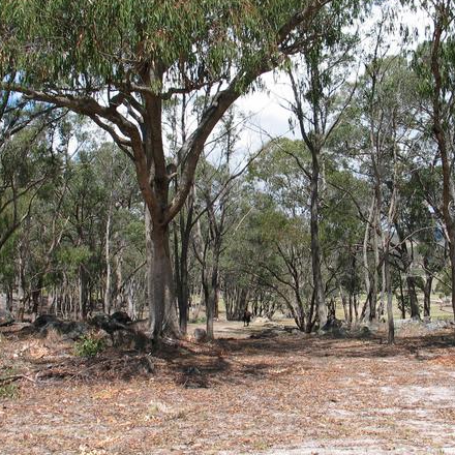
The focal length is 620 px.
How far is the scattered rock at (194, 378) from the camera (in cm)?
868.8
